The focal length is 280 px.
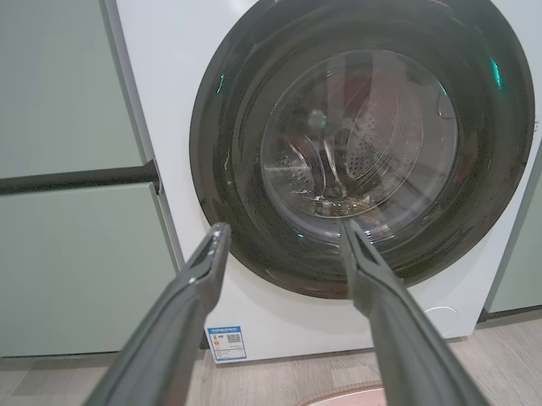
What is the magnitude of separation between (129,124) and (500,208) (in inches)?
22.52

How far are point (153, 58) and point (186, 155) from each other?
12.9cm

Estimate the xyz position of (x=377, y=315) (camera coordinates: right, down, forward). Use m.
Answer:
(0.029, 0.031, 0.074)

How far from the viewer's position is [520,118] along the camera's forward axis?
0.35 meters

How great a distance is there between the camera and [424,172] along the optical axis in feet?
1.43

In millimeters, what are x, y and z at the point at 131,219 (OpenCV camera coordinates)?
(-226, 26, 465)

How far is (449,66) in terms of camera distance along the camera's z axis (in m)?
0.34

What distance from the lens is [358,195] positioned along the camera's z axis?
0.47 metres

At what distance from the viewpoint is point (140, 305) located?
0.56 metres

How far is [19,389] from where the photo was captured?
0.67 m

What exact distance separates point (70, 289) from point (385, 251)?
58.0cm

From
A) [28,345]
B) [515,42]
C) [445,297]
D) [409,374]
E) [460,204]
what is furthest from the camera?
[28,345]

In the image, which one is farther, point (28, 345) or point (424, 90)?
point (28, 345)

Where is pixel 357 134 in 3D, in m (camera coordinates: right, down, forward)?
(0.135, -0.107, 0.420)

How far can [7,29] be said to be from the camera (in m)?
0.34

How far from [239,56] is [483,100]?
1.093 feet

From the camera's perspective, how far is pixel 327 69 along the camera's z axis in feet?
1.18

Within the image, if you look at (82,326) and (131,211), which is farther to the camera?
(82,326)

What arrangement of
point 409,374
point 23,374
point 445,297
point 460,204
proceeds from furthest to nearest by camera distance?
point 23,374 → point 445,297 → point 460,204 → point 409,374

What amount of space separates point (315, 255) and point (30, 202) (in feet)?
1.52

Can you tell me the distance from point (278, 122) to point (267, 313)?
1.221 ft

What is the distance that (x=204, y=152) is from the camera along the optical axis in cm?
37.7

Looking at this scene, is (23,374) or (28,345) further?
(23,374)
